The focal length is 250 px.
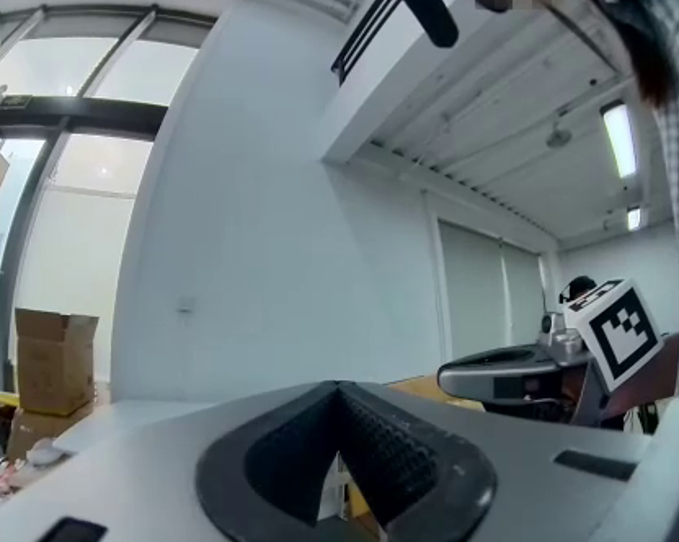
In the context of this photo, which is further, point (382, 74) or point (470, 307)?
point (470, 307)

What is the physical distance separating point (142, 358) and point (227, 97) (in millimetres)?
1816

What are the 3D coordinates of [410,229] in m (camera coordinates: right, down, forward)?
(0.625, -0.365, 2.113)

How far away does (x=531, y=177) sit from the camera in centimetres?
228.2

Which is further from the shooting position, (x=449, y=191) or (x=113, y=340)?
(x=449, y=191)

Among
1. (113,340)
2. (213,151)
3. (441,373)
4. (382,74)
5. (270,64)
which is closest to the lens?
(441,373)

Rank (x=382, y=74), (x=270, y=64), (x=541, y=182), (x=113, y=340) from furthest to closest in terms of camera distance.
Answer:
(x=541, y=182) → (x=270, y=64) → (x=382, y=74) → (x=113, y=340)

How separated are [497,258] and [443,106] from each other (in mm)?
2458

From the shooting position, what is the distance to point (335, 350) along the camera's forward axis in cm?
153.1

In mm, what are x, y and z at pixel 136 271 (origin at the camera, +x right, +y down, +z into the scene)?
(-1041, 9, 1048)

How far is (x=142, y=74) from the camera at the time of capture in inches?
58.41

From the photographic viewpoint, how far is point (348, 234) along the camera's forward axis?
1.767 m

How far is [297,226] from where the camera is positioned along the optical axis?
5.180 ft

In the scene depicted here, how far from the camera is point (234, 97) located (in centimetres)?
152.7

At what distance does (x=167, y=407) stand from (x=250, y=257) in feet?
2.923

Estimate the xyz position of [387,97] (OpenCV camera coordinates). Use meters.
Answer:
(0.307, -1.080, 1.332)

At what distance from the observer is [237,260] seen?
1.345 m

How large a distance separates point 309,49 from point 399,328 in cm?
286.5

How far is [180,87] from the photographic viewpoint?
131.7 centimetres

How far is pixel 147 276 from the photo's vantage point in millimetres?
1084

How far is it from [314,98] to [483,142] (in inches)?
61.11

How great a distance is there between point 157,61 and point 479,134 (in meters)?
3.050

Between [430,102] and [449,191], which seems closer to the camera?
[430,102]
